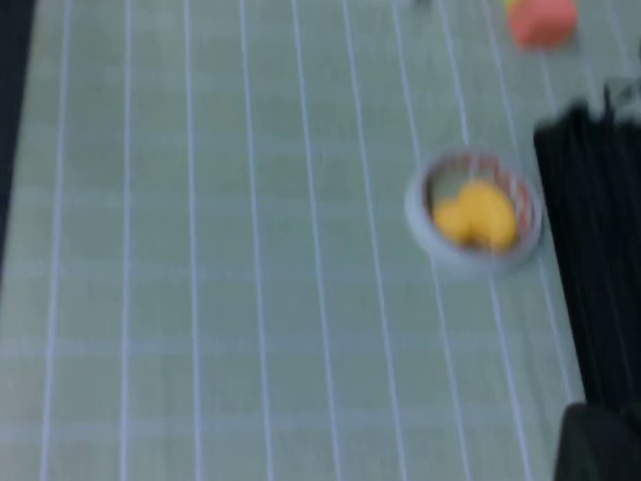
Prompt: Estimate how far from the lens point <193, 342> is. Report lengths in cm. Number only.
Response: 46.0

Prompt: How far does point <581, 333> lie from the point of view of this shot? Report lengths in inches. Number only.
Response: 20.9

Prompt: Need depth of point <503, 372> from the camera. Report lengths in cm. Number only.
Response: 50.9

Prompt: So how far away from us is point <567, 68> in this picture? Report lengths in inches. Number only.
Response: 24.9

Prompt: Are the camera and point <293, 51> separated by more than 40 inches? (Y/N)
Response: N

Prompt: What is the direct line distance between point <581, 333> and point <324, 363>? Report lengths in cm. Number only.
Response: 18.3

